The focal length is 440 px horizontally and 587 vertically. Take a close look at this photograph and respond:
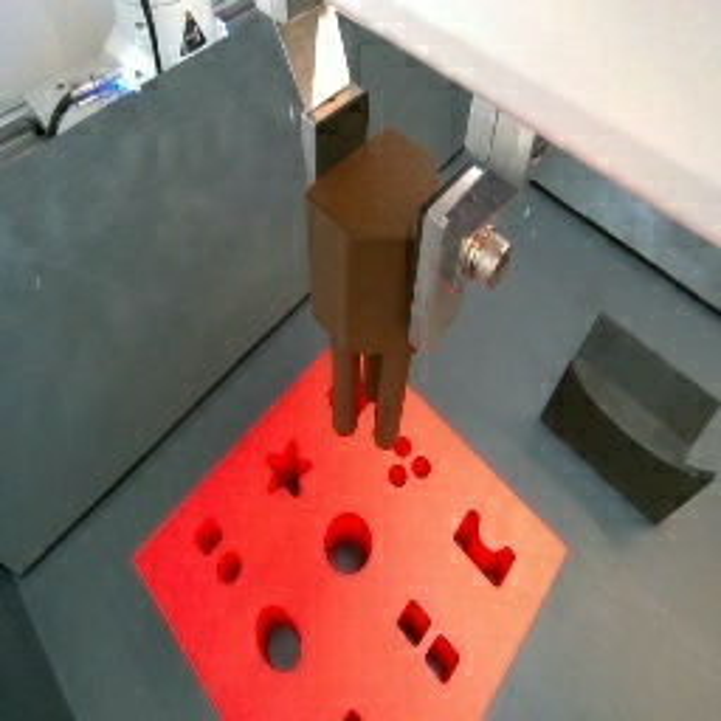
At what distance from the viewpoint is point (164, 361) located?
0.409 metres

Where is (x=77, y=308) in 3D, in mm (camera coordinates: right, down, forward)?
(-232, -35, 369)

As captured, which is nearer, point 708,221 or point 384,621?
point 708,221

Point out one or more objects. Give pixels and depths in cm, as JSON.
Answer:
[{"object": "red block", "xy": [336, 578], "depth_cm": 31.6}]

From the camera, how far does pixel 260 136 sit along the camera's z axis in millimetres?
449

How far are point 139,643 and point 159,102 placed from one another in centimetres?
34.6

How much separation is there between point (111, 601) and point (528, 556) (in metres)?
0.329

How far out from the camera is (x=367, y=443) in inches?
14.30

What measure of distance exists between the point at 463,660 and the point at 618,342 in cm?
29.2

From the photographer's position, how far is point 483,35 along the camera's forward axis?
0.073 metres

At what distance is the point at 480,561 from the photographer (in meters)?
0.345

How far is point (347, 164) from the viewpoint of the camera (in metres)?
0.141

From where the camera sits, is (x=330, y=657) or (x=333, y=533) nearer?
(x=330, y=657)

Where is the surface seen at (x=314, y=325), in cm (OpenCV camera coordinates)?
(-4.1, -3.1, 47.9)

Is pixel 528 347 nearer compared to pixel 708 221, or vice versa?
pixel 708 221

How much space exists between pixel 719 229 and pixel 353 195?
0.092 metres

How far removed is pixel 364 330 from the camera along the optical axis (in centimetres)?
14.7

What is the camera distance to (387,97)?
1.724 ft
